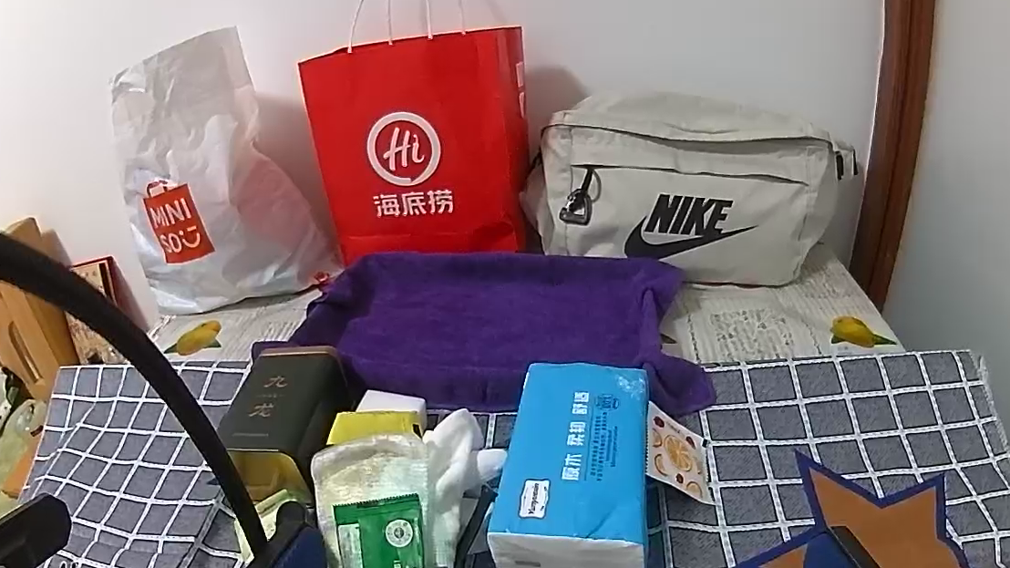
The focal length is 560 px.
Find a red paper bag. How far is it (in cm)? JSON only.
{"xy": [419, 147], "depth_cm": 55.4}
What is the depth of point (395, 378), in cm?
44.3
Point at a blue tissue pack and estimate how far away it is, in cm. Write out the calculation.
Position in the image: (577, 469)
Edges: (502, 471), (647, 481)
Size in the image = sqrt((647 - 502)^2 + (481 - 471)^2) = 145 px
Physical size: about 8.6 cm
Depth = focal length * physical size / size in the image = 560 * 8.6 / 145 = 33.2 cm
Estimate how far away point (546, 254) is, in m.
0.633
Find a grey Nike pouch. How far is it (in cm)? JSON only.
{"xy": [693, 189], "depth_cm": 56.4}
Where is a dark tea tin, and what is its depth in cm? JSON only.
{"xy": [281, 406], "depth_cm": 37.6}
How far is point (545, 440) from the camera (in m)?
0.349
